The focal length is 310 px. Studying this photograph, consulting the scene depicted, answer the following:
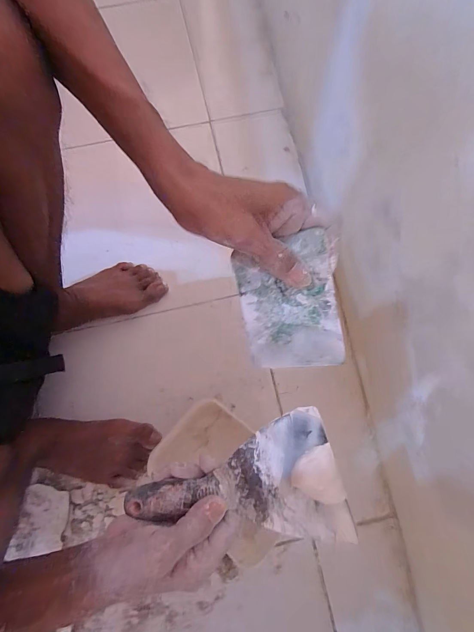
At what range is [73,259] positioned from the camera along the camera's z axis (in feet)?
1.90

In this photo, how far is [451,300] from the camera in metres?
0.28

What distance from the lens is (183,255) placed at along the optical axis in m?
0.60

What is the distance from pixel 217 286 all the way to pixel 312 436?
14.82 inches

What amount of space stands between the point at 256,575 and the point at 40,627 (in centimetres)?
31.4

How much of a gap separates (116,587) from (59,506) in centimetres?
31.0

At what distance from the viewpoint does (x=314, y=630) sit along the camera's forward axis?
1.446 feet

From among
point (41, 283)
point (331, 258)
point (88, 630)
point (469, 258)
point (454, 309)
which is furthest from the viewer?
point (88, 630)

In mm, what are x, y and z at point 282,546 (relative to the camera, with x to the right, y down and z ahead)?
(70, 355, 475)

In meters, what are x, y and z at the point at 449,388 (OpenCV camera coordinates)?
(0.208, 0.071, 0.302)

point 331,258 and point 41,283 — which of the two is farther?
point 41,283

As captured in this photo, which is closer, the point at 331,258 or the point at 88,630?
the point at 331,258

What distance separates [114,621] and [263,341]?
495mm

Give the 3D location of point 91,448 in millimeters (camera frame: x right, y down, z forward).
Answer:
(-226, 205, 478)

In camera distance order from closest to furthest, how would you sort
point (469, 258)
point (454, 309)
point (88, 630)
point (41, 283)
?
point (469, 258) < point (454, 309) < point (41, 283) < point (88, 630)

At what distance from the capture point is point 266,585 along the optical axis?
1.490ft

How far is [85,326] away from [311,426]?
462mm

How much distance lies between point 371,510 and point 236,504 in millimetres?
333

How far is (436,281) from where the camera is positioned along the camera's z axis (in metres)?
0.30

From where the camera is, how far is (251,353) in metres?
0.27

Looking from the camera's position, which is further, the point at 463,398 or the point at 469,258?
the point at 463,398

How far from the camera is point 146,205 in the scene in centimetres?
58.8

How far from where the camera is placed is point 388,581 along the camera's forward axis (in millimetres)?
470
